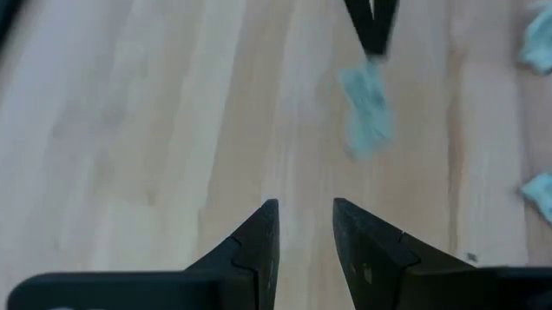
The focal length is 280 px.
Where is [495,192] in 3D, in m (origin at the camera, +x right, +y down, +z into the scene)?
(0.151, 0.026, 0.190)

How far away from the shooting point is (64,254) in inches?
9.42

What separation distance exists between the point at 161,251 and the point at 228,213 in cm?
6.2

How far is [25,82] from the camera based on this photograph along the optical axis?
1.024ft

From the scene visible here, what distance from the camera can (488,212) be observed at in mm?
187

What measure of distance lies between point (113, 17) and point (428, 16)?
0.33 metres

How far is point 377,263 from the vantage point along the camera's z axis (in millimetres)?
68

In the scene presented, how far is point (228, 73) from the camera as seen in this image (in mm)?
264

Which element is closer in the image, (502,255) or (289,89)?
(502,255)

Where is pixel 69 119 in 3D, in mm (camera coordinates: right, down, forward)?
(-210, -36, 284)

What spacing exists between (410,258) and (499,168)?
18.5 cm

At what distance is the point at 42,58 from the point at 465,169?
436 millimetres

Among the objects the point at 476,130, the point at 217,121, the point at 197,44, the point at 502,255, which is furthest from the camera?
the point at 197,44

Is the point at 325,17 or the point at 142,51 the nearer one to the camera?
the point at 325,17

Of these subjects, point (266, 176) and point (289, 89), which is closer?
point (266, 176)

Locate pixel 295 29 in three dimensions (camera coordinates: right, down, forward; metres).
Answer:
(0.018, -0.118, 0.265)

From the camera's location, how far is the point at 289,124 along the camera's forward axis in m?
0.24

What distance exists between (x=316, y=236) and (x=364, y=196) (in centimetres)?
4.6

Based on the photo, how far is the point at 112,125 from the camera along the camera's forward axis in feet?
0.89

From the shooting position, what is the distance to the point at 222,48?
27.4cm

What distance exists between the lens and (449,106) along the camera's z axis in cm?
21.6

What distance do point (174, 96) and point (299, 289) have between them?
20.1 cm

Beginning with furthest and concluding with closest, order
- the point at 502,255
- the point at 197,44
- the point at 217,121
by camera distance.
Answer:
the point at 197,44 > the point at 217,121 > the point at 502,255
